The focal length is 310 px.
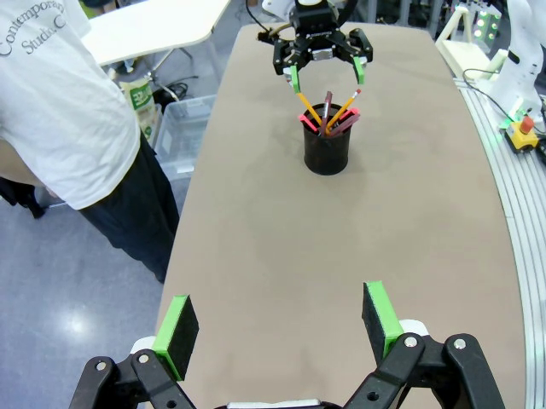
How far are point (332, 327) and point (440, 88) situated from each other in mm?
618

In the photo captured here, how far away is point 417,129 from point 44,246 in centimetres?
214.0

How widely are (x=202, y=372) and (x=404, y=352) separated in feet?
1.305

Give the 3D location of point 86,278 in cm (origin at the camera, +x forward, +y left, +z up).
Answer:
(149.2, 107.7, -38.6)

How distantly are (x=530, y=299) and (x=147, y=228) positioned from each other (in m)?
1.041

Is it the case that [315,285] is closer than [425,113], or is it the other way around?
[315,285]

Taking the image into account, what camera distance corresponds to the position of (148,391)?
0.077 metres

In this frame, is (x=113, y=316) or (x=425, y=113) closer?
(x=425, y=113)

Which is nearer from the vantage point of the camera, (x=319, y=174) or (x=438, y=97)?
(x=319, y=174)

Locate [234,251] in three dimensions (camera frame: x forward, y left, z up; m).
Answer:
(0.495, 0.070, -0.068)

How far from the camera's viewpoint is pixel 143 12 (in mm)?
1107

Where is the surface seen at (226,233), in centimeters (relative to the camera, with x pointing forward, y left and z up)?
(51.3, 8.5, -3.9)

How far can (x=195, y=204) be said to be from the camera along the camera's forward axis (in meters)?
0.548

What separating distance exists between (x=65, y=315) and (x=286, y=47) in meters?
1.753

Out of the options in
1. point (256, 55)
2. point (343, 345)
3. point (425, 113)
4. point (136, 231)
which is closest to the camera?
point (343, 345)

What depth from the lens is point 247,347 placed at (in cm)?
41.7

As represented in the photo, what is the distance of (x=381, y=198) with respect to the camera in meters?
0.516

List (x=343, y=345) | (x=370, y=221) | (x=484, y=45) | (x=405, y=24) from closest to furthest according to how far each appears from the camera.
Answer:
(x=343, y=345) → (x=370, y=221) → (x=405, y=24) → (x=484, y=45)

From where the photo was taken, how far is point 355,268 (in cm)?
46.0

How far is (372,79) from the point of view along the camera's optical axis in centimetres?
67.9

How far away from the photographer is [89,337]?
4.334 ft

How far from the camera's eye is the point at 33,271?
1.543 m
